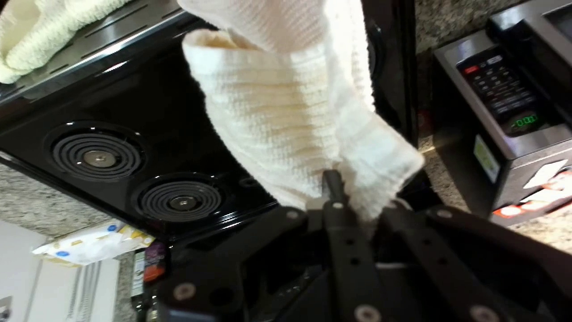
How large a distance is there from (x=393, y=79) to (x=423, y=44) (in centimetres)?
9.4

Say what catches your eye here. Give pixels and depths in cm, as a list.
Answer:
- towel [277,98]: 15.8 cm
- black stovetop [148,85]: 52.2 cm

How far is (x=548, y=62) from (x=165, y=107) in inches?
24.48

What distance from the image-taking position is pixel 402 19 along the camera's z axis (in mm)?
516

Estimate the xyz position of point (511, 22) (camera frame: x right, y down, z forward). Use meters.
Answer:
(0.399, -0.249, 0.586)

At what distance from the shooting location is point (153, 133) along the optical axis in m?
0.600

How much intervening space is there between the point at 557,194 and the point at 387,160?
74.1 centimetres

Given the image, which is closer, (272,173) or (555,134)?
(272,173)

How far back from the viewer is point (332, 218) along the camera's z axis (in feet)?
0.388

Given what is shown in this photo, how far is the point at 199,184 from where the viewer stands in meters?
0.734

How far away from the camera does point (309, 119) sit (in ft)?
0.521

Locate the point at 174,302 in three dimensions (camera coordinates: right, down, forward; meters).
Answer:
(-0.028, 0.035, 0.081)

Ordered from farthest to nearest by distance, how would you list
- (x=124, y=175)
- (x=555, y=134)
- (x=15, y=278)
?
(x=15, y=278), (x=124, y=175), (x=555, y=134)

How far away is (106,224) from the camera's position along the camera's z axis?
2.840 feet

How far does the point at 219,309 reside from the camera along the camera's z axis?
3.35 inches

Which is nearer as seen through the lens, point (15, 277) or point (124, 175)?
point (124, 175)

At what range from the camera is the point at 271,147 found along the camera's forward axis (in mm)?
159

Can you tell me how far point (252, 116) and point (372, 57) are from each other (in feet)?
1.517
